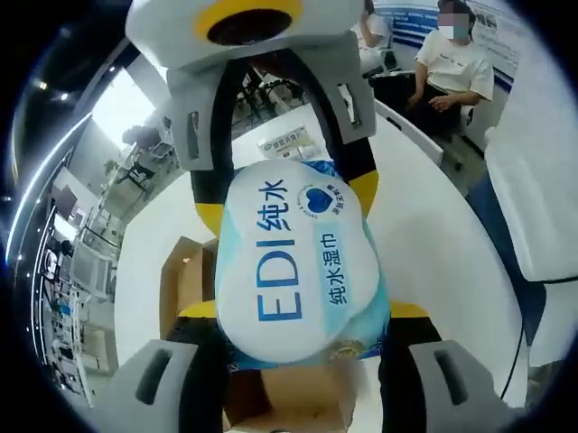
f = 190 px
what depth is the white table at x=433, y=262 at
22.9cm.
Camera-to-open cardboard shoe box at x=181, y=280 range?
30.8cm.
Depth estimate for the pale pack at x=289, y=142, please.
41.1cm.
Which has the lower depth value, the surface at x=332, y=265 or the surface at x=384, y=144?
The surface at x=332, y=265.
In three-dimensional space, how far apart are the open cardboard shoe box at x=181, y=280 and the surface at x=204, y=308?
29.6cm.
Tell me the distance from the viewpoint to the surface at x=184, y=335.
6.0cm.
